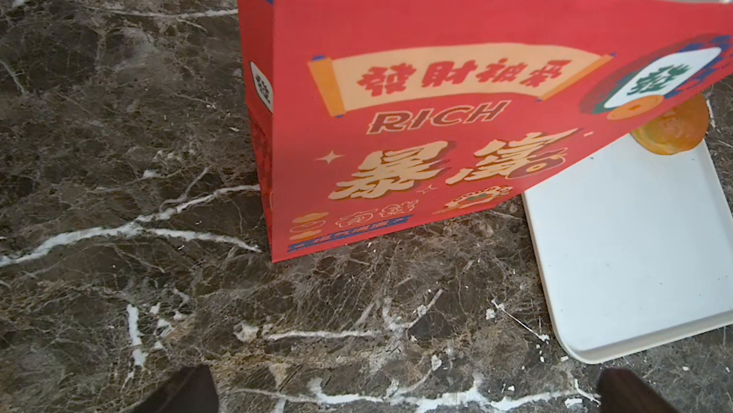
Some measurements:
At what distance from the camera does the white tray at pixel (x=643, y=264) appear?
around 42.0 cm

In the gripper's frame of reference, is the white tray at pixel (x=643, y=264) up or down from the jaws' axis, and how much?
down: 19.5 cm

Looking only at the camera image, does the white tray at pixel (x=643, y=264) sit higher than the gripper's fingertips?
yes

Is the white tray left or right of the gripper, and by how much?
right: 24.9 cm

